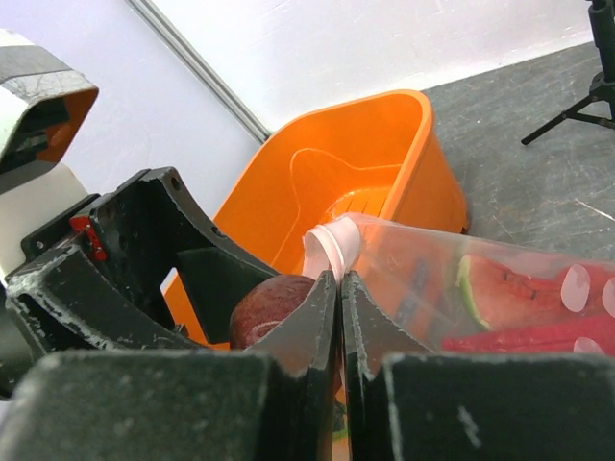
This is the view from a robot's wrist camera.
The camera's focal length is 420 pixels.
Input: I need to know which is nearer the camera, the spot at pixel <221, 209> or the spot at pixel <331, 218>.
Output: spot at pixel <221, 209>
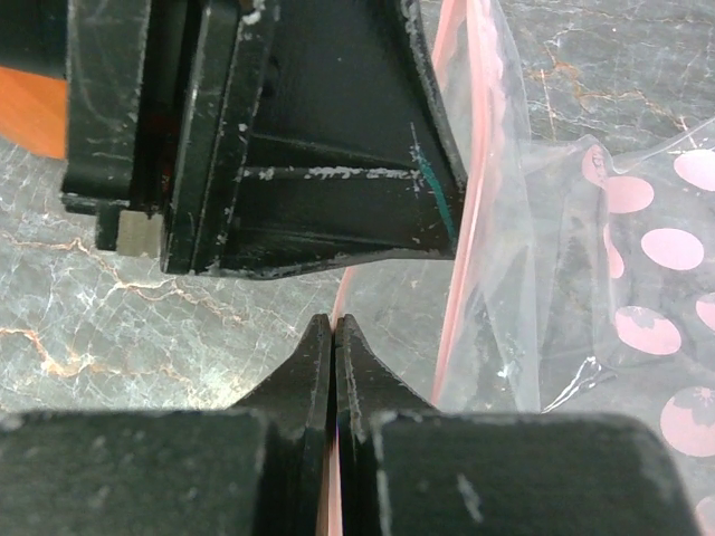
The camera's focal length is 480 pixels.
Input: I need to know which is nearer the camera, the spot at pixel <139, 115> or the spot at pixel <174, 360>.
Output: spot at pixel <139, 115>
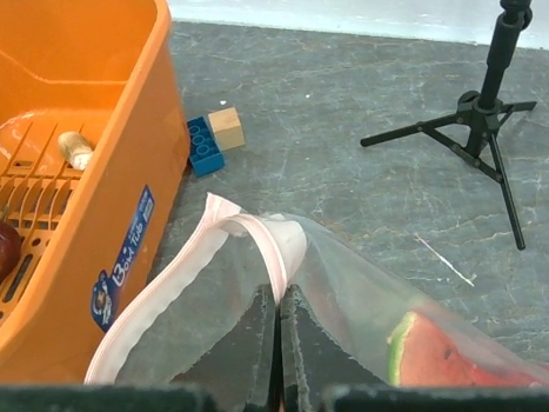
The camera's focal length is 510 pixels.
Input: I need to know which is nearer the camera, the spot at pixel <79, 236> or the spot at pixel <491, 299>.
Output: spot at pixel <79, 236>
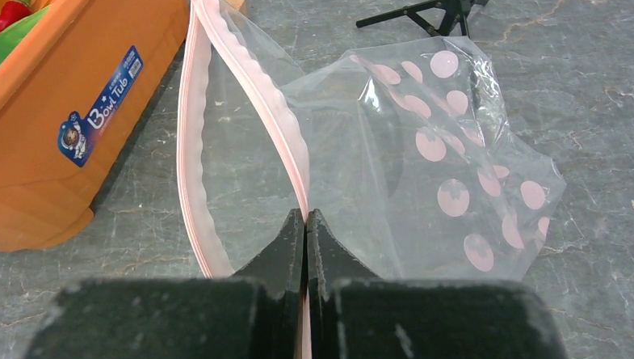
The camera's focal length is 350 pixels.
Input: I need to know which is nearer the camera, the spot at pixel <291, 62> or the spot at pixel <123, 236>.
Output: spot at pixel <123, 236>
